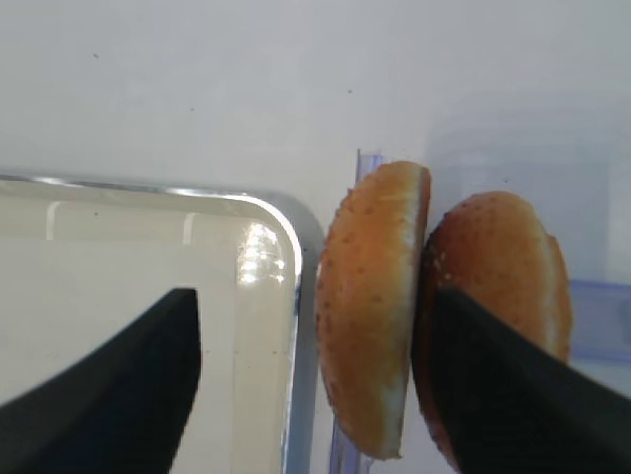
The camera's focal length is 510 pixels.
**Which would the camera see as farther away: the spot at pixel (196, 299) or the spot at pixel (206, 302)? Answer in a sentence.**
Of the spot at pixel (196, 299) and the spot at pixel (206, 302), the more remote from the camera is the spot at pixel (206, 302).

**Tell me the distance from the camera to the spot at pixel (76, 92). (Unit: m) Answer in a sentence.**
The camera's distance to the spot at pixel (76, 92) comes out to 0.252 m.

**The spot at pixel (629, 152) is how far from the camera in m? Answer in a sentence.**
Judging by eye, the spot at pixel (629, 152) is 0.219 m from the camera.

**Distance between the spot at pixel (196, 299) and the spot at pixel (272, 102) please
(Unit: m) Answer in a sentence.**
Measured in 3D, the distance from the spot at pixel (196, 299) to the spot at pixel (272, 102) is 0.143 m.

